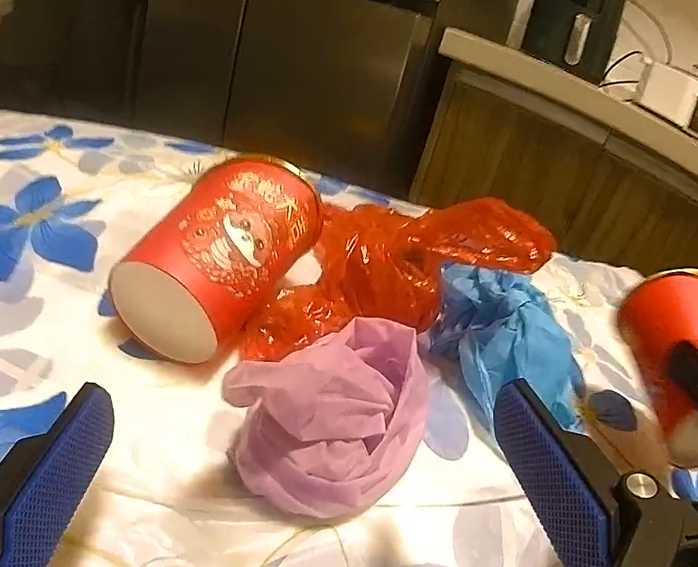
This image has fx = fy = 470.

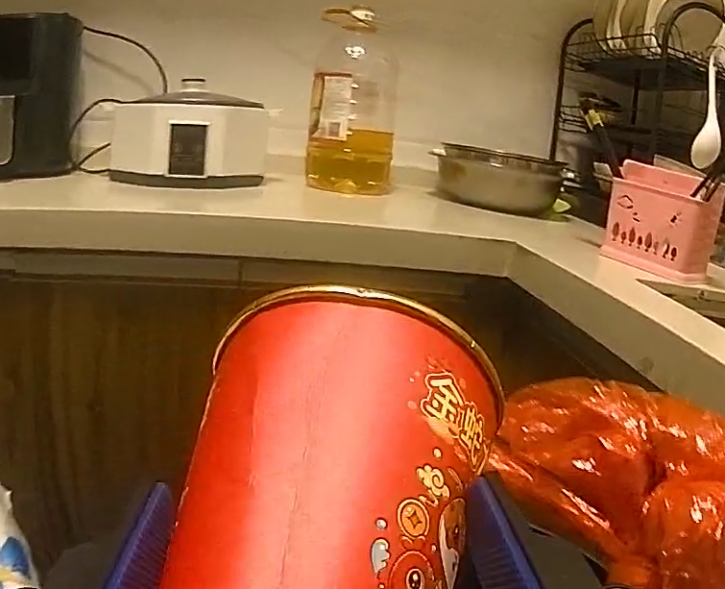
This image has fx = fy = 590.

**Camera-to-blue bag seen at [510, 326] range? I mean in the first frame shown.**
20.5 centimeters

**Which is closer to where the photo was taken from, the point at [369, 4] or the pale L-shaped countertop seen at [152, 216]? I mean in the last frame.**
the pale L-shaped countertop seen at [152, 216]

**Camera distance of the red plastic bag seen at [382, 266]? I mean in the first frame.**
19.0 centimeters

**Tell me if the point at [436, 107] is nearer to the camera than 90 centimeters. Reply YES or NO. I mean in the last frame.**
NO

